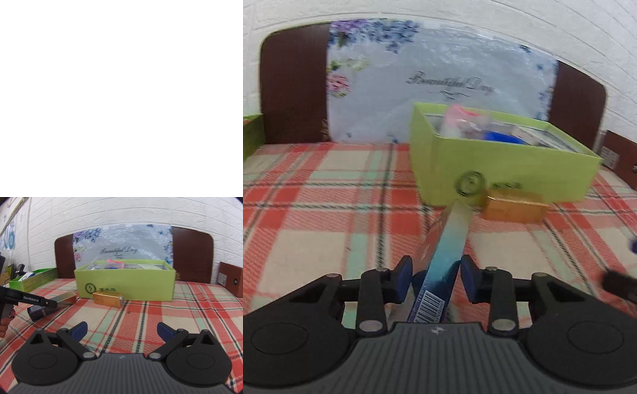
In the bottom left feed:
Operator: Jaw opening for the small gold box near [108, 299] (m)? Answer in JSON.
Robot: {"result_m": 0.038}
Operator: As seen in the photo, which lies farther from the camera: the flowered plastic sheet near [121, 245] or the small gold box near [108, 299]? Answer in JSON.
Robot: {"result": "flowered plastic sheet"}
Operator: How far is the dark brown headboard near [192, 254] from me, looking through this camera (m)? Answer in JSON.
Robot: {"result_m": 0.387}
